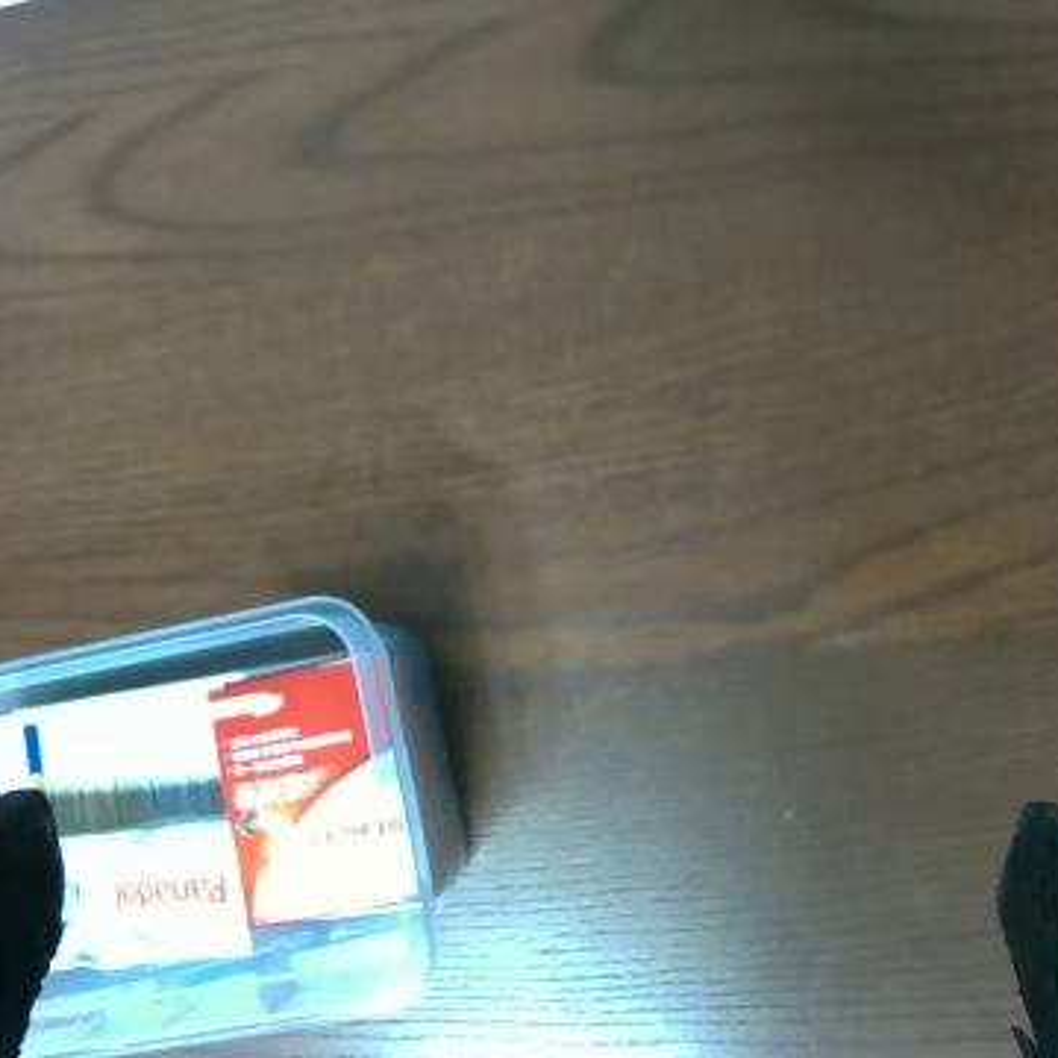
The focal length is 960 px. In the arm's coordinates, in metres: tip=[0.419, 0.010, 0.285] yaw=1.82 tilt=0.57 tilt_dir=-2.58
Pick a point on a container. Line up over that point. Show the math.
Container: at (221, 739)
Where the gripper would land: (670, 691)
Gap right in the image ≈ -0.158 m
Gap up in the image ≈ -0.017 m
Image right, in the arm's axes = (cos(yaw), sin(yaw)) = (cos(1.82), sin(1.82)) = (-0.247, 0.969)
Image up, in the arm's axes = (-sin(yaw), cos(yaw)) = (-0.969, -0.247)
Move = gap right * image right + gap up * image up = -0.158 * (-0.247, 0.969) + (-0.017) * (-0.969, -0.247) = (0.055, -0.149) m
Target = tip + move = (0.419, 0.010) + (0.055, -0.149) = (0.474, -0.139) m
Length of the move = sqrt(0.055^2 + (-0.149)^2) = 0.159 m
Already lined up (within 0.02 m)? 0.159 >= 0.02, so no
